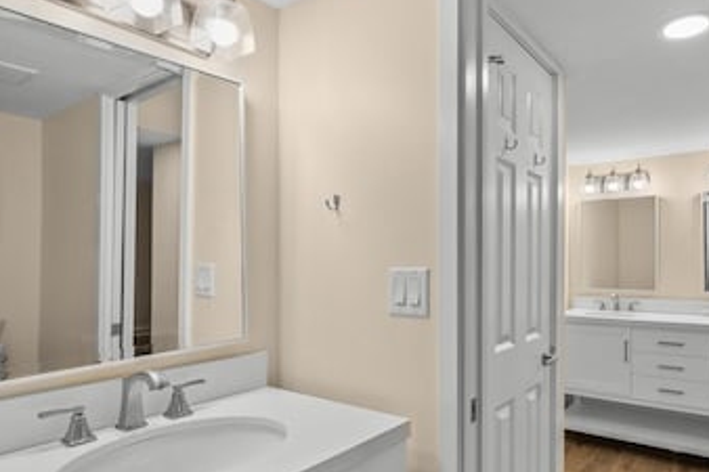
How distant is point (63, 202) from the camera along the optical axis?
50.7 inches

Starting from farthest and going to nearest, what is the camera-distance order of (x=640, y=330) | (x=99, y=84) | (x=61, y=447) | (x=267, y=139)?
(x=640, y=330), (x=267, y=139), (x=99, y=84), (x=61, y=447)

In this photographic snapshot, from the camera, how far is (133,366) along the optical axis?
4.45ft

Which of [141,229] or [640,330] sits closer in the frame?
[141,229]

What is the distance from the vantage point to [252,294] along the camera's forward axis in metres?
1.61

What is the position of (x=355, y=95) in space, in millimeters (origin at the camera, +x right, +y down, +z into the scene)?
(23, -384, 1484)

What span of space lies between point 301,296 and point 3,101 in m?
0.82

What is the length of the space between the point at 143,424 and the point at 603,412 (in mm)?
3279

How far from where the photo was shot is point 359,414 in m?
1.24

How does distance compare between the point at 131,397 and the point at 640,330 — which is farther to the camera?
the point at 640,330

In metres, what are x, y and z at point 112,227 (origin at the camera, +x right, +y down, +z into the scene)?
(-0.58, -0.01, 1.37)

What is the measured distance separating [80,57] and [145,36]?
18 centimetres

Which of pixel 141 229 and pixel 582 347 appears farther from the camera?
pixel 582 347

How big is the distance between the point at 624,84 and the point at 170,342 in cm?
216

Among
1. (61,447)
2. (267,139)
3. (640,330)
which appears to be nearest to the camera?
(61,447)

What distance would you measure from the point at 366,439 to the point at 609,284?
3.34 metres

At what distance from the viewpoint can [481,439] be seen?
1.21 m

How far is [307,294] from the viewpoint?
5.20 ft

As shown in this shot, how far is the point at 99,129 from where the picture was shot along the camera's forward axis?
54.1 inches

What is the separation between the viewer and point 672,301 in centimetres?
338

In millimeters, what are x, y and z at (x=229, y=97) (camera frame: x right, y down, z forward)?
(-340, -390, 1604)

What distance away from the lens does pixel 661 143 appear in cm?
324

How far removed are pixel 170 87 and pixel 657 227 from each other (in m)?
3.45
